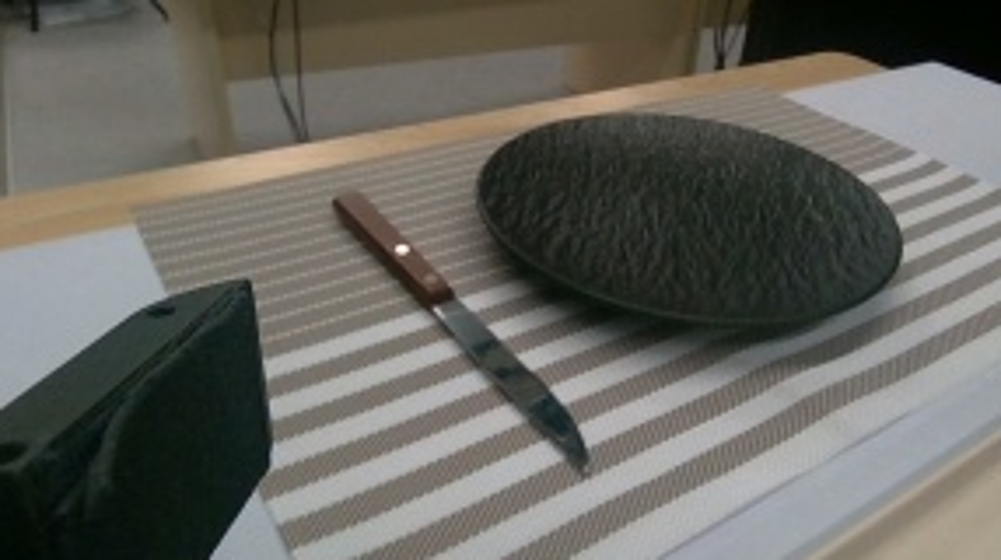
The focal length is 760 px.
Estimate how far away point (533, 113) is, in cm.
56.6
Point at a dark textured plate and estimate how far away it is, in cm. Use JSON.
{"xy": [684, 215], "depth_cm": 39.6}
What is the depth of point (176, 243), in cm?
35.5
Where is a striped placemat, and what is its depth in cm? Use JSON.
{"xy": [456, 540], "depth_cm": 23.2}
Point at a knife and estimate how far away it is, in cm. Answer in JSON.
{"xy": [362, 218], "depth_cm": 36.7}
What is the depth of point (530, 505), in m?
0.246
